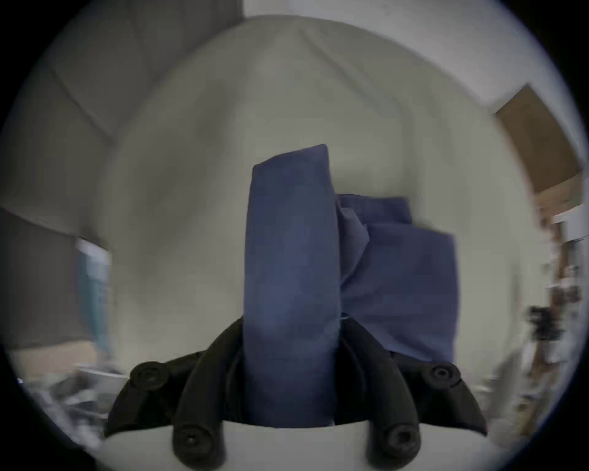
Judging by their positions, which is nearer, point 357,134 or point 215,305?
point 215,305

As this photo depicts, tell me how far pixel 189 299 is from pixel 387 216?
0.217 m

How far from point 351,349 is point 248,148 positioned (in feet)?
0.634

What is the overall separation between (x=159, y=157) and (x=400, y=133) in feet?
1.057

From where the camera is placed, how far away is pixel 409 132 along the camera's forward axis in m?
0.184

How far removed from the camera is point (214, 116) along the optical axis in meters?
0.178

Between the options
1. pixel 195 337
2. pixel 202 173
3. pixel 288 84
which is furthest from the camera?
pixel 288 84

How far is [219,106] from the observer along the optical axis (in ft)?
0.595

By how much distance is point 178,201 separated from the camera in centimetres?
15.9

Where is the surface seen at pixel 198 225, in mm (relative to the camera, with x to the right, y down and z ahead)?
(-95, -11, 155)

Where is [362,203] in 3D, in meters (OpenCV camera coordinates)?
(0.066, -0.032, 0.161)

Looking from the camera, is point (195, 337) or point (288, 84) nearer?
point (195, 337)

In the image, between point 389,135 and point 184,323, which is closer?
point 184,323

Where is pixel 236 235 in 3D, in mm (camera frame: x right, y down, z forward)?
(-53, 0, 153)

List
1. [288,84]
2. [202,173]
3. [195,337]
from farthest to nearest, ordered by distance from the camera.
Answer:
1. [288,84]
2. [202,173]
3. [195,337]

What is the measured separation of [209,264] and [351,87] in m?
0.310

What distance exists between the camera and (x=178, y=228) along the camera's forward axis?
0.506 feet

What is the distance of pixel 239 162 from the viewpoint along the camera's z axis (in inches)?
6.53

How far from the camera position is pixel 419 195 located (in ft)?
0.539

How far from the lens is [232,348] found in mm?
63

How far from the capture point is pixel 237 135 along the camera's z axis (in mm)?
172

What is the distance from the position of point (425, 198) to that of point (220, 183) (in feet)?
0.747
